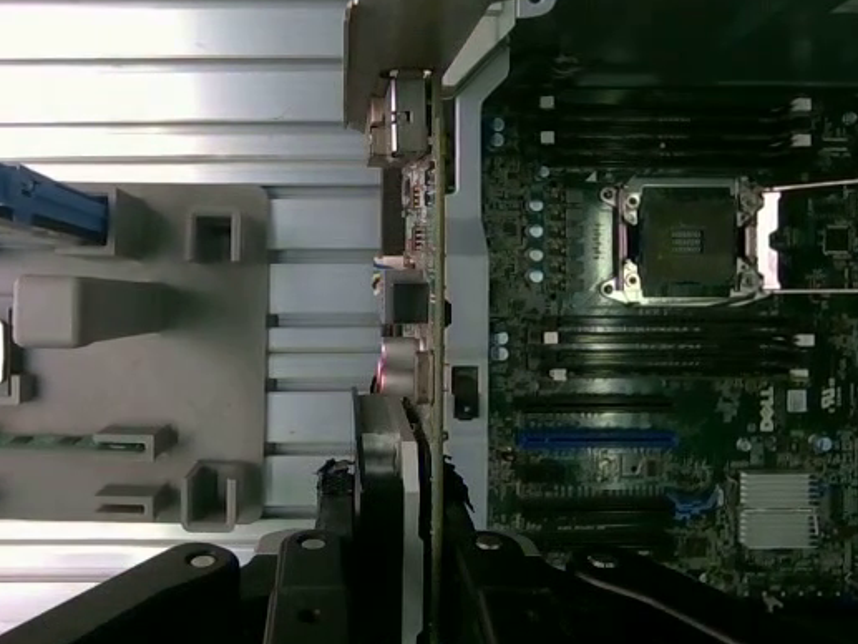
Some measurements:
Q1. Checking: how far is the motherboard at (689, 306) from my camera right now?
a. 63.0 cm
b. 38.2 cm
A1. b

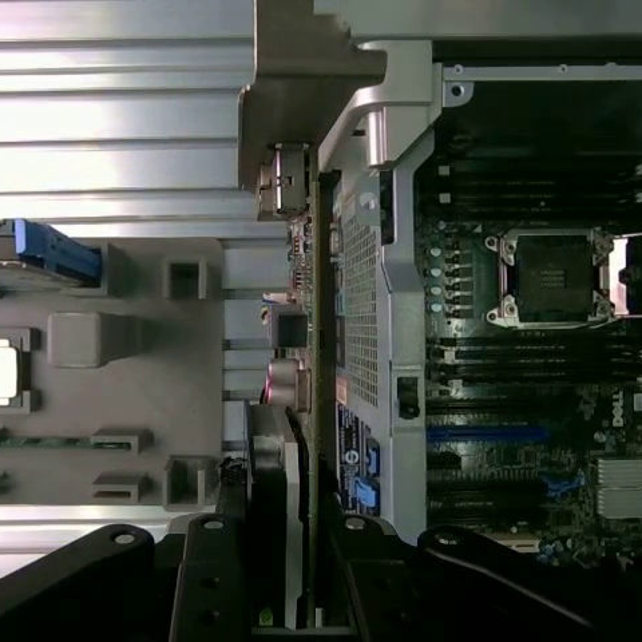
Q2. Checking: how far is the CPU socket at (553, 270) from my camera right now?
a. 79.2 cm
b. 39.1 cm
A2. b

